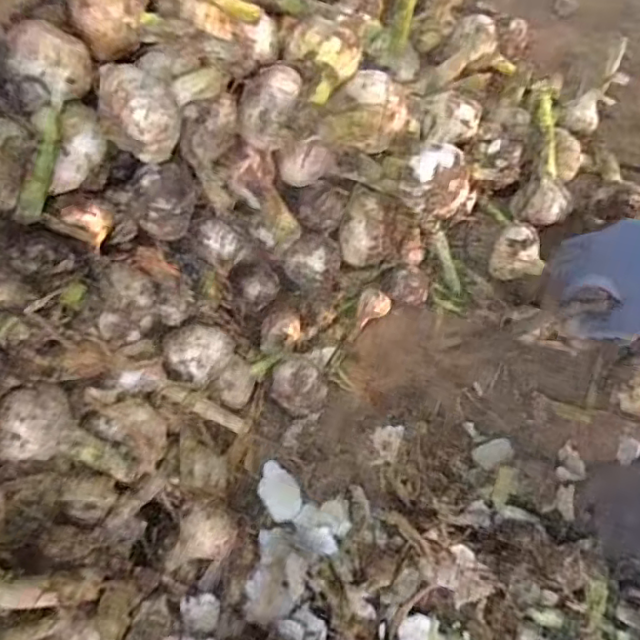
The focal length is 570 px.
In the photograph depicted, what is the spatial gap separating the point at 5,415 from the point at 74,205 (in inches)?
5.37

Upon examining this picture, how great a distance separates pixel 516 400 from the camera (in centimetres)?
50.7

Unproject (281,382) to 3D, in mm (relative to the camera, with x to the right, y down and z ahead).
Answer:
(-31, 51, 461)

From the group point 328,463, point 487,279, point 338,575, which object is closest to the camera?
point 338,575

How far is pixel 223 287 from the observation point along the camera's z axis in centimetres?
42.4

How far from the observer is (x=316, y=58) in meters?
0.42

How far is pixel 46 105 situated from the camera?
1.086 feet

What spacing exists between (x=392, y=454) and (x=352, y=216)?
212 mm

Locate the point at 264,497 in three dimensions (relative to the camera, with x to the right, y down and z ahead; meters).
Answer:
(-0.045, 0.143, 0.459)

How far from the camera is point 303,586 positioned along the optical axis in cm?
44.0

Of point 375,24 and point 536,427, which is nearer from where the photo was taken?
point 536,427

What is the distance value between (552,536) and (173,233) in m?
0.36

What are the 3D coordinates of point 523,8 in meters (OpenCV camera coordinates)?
(0.251, -0.385, 0.700)

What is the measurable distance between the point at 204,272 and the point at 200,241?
2.4cm

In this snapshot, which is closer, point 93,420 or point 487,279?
point 93,420

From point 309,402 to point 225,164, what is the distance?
20.1 centimetres

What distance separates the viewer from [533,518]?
442 millimetres

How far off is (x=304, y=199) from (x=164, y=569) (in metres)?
0.32

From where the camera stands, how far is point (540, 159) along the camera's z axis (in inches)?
20.74

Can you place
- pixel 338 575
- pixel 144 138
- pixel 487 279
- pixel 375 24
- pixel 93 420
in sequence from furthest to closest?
pixel 375 24 → pixel 487 279 → pixel 338 575 → pixel 93 420 → pixel 144 138

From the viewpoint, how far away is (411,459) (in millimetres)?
482

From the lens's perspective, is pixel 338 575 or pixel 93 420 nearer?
pixel 93 420

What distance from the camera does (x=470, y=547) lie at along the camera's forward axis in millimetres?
429
